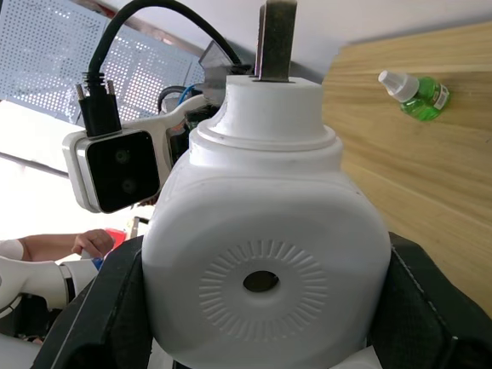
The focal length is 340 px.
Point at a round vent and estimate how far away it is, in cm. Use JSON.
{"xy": [262, 279], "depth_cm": 7.9}
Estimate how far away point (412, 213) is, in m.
0.379
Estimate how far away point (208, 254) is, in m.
0.072
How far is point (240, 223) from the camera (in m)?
0.068
